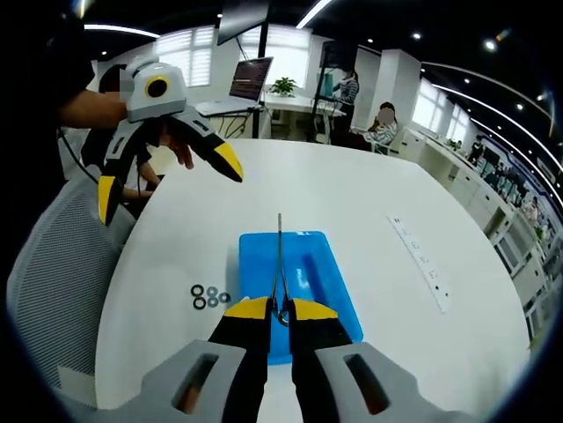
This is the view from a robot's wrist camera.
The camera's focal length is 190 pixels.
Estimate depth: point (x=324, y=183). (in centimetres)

49 cm

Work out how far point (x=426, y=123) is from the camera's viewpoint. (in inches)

138 in

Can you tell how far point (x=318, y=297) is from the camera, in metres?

0.24 m

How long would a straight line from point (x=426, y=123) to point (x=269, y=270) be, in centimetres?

573 cm

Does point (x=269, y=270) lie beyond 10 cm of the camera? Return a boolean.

true

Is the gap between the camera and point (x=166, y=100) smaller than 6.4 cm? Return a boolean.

false

